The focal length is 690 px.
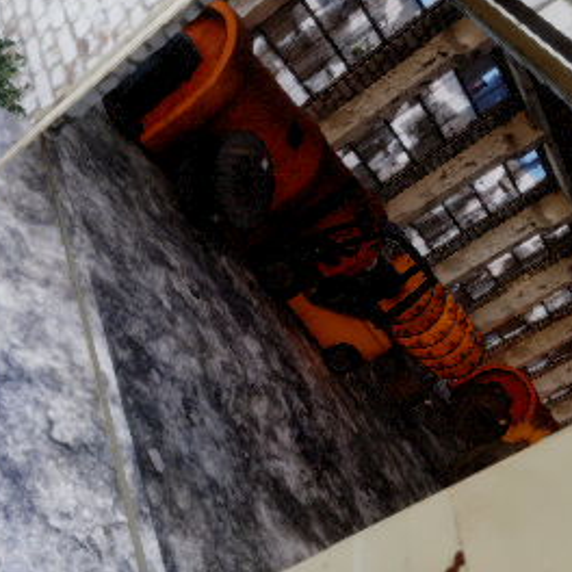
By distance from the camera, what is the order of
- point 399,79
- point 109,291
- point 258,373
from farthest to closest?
point 399,79 → point 258,373 → point 109,291

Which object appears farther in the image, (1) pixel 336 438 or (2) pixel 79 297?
(1) pixel 336 438

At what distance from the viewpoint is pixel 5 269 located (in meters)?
5.49

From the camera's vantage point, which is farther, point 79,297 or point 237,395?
point 237,395

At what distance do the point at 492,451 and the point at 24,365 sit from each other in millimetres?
12195

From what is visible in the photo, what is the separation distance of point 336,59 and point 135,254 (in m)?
36.7

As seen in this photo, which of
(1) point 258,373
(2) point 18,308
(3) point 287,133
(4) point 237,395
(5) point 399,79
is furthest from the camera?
(5) point 399,79

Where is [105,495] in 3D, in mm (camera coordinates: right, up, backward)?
(-1300, -1470, -4823)

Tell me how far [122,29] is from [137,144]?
10.7 ft

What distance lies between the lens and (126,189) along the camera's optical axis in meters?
9.12

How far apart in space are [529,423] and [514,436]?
2.04ft

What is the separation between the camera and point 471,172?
20.7 meters

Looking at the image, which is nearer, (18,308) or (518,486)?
(518,486)

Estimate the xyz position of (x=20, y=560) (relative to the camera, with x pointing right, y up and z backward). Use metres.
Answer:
(-1.59, -1.63, -3.98)

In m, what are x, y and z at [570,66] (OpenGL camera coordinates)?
(1.70, 1.38, -4.68)

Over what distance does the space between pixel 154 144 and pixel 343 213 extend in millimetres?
4791

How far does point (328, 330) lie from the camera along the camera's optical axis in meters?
12.3

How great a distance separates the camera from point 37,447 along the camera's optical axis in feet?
15.1

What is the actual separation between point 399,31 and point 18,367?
568 inches

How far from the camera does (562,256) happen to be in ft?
91.4

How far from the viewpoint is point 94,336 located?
5895 millimetres

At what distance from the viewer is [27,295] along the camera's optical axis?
5.50 meters

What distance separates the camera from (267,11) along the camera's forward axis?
45.9ft
